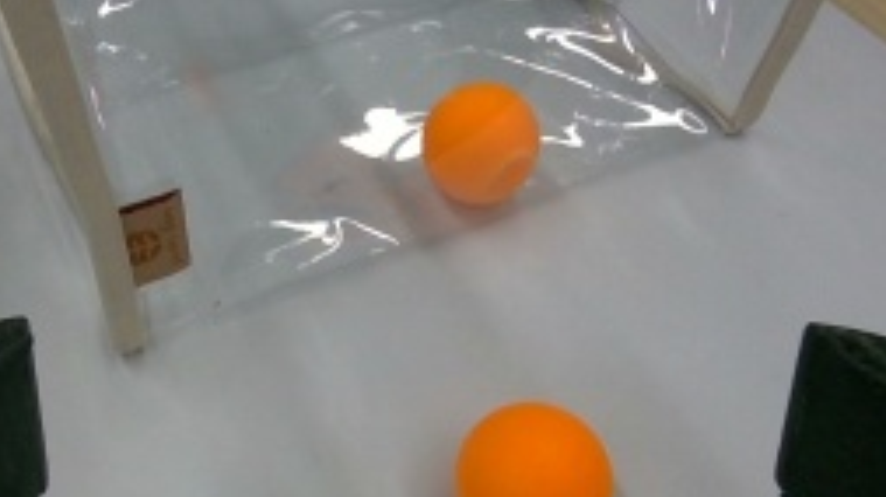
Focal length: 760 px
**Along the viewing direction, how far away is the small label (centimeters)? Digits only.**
21

